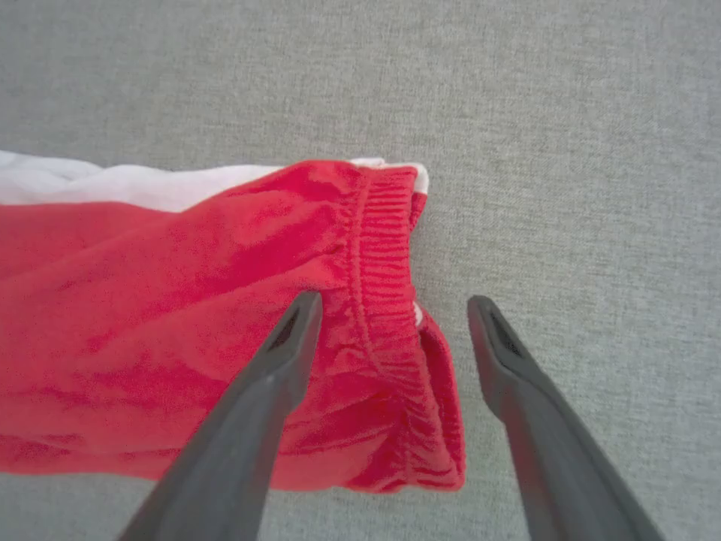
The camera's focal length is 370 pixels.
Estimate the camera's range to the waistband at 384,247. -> Approximately 4.2 inches.
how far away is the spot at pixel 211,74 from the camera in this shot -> Approximately 6.4 inches.
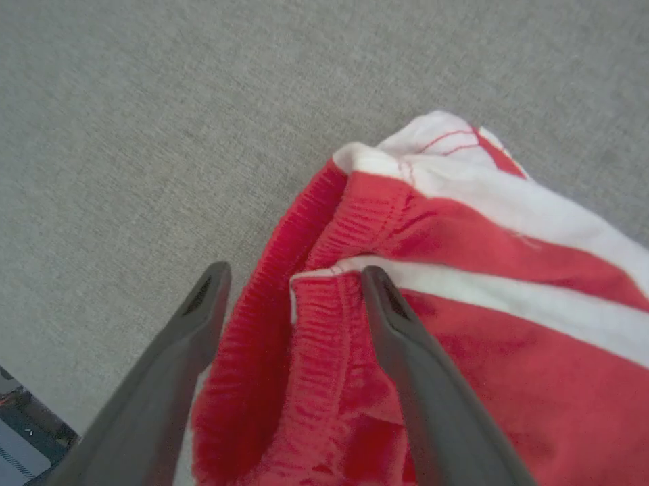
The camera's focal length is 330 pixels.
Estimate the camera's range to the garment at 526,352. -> Approximately 4.9 inches.
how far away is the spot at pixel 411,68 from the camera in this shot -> Approximately 5.2 inches.
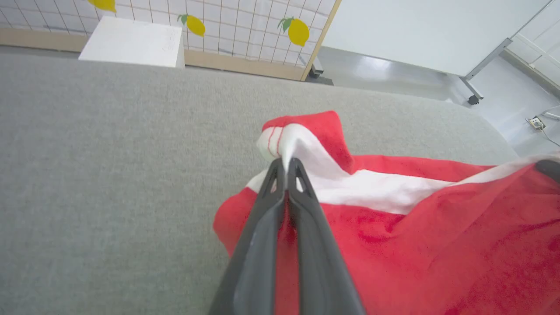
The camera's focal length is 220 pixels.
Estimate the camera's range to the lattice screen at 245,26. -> Approximately 27.0 inches.
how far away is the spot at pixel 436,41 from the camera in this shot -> Approximately 41.7 inches.
